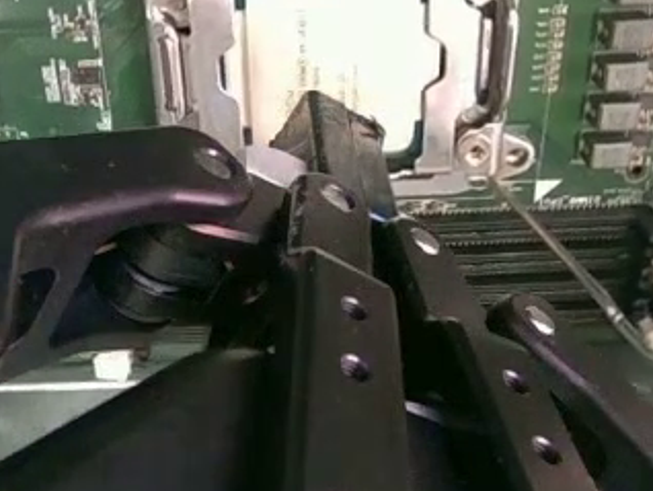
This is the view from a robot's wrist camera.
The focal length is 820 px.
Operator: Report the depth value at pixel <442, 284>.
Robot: 119 millimeters
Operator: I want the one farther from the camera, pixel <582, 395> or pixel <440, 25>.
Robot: pixel <440, 25>
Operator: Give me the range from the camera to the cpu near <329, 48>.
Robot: 184 millimeters
